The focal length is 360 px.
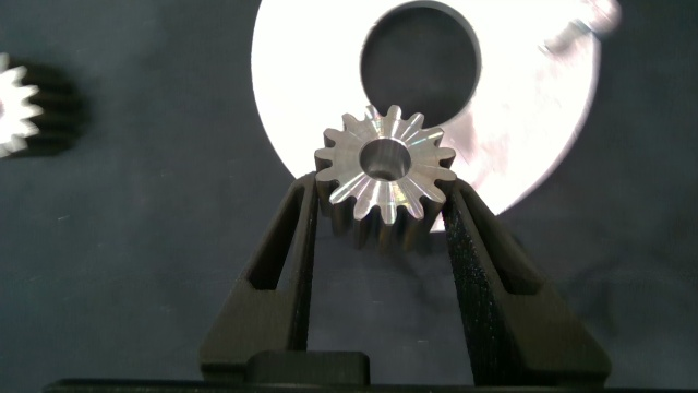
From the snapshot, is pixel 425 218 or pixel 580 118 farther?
pixel 580 118

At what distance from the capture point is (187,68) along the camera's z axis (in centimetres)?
15.3

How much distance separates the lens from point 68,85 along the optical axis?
156 millimetres

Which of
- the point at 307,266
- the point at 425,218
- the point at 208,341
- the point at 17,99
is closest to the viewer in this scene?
the point at 208,341

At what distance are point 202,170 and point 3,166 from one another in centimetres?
9.7

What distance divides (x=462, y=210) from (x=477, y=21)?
3.31 inches

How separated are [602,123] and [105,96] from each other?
21.8 centimetres

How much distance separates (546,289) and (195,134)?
0.479 ft

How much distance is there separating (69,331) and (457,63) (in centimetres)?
22.8

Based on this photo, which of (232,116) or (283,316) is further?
(232,116)

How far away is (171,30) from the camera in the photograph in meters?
0.15

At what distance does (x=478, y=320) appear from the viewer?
87 millimetres

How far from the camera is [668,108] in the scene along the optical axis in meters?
0.15

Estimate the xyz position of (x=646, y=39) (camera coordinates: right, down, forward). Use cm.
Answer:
(12.0, -6.3, 14.2)

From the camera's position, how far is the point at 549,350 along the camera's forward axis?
0.07 m

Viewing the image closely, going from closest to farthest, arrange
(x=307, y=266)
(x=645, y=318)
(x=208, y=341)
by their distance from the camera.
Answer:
(x=208, y=341), (x=307, y=266), (x=645, y=318)

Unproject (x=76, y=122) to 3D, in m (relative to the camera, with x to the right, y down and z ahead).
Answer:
(-0.122, -0.033, 0.158)

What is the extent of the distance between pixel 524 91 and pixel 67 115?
19.3 cm

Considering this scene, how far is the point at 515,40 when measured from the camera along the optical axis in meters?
0.14

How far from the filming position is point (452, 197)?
0.11 meters

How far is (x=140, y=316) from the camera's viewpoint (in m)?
0.17

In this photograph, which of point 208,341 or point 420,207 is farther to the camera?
point 420,207

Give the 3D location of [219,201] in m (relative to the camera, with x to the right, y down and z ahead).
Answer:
(-0.059, 0.002, 0.162)
